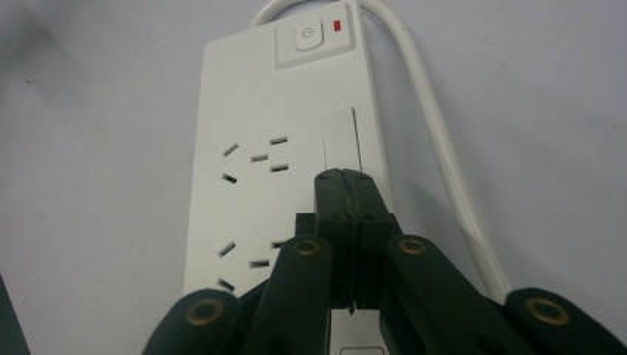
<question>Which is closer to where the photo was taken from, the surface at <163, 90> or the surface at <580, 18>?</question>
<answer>The surface at <580, 18></answer>
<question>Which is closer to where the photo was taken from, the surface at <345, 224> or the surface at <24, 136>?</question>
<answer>The surface at <345, 224></answer>
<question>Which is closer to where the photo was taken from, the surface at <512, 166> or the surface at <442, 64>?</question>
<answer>The surface at <512, 166></answer>
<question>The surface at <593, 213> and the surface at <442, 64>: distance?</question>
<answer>8.6 centimetres</answer>
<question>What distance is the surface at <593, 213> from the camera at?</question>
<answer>11.5 centimetres</answer>
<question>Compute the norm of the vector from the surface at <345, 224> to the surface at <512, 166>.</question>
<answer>9.1 centimetres</answer>
